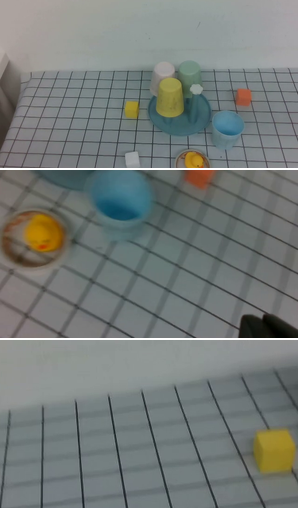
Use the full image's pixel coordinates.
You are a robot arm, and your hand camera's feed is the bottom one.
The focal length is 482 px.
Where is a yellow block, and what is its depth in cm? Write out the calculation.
Pixel: (275, 451)
Opposite edges: (274, 429), (274, 472)
Span in the image = 472 - 429 = 43 px
Physical span ≈ 5.4 cm
Distance from the camera = focal length × physical span / span in the image = 482 × 5.4 / 43 = 60.5 cm
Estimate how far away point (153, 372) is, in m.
0.77
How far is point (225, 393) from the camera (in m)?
0.76
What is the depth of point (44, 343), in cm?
71.4
